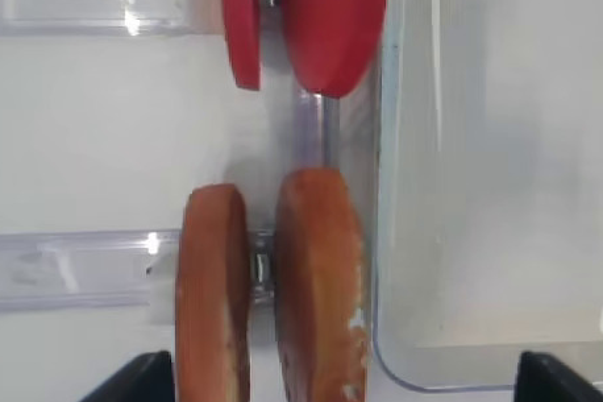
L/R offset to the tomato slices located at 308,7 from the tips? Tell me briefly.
1.0 cm to the left, approximately.
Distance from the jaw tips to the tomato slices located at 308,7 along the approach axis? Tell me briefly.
Around 12.0 cm forward.
